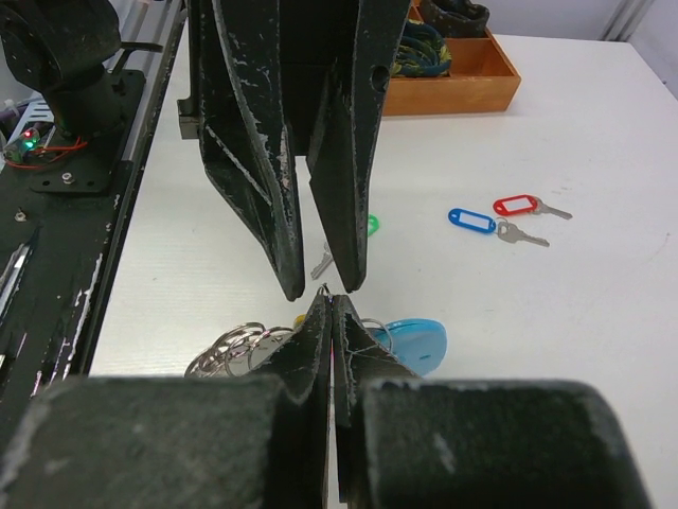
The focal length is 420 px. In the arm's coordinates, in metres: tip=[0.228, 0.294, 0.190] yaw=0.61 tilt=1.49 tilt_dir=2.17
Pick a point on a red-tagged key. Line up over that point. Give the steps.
Red-tagged key: pixel (523, 204)
Where the gripper would land: (307, 420)
Gap right in the picture ≈ 0.220 m
Gap up in the picture ≈ 0.220 m
Picture right, in the arm's axes = (cos(yaw), sin(yaw)) = (cos(0.61), sin(0.61)) = (0.820, 0.573)
Picture up, in the arm's axes = (-sin(yaw), cos(yaw)) = (-0.573, 0.820)
Move = gap right · picture right + gap up · picture up = 0.220 · (0.820, 0.573) + 0.220 · (-0.573, 0.820) = (0.054, 0.306) m
New position = tip + move = (0.228, 0.294) + (0.054, 0.306) = (0.282, 0.600) m
Length of the move = √(0.054² + 0.306²) = 0.311 m
Lined up already (within 0.02 m)? 0.311 ≥ 0.02, so no
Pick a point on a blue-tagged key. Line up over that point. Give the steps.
Blue-tagged key: pixel (462, 217)
Where the gripper would land: (307, 420)
Gap right in the picture ≈ 0.149 m
Gap up in the picture ≈ 0.197 m
Picture right, in the arm's axes = (cos(yaw), sin(yaw)) = (cos(0.61), sin(0.61)) = (0.820, 0.573)
Picture up, in the arm's axes = (-sin(yaw), cos(yaw)) = (-0.573, 0.820)
Move = gap right · picture right + gap up · picture up = 0.149 · (0.820, 0.573) + 0.197 · (-0.573, 0.820) = (0.009, 0.247) m
New position = tip + move = (0.228, 0.294) + (0.009, 0.247) = (0.237, 0.541) m
Length of the move = √(0.009² + 0.247²) = 0.247 m
Lined up already (within 0.02 m)? 0.247 ≥ 0.02, so no
